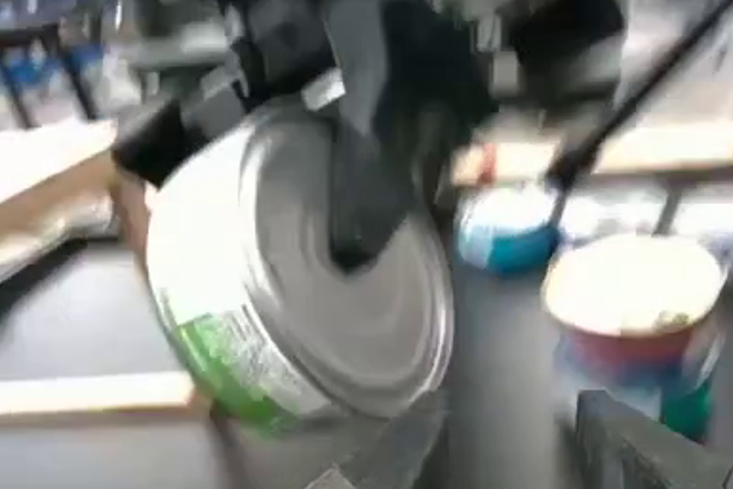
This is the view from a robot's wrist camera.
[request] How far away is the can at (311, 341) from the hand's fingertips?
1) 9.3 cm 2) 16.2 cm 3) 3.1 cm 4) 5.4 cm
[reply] 4
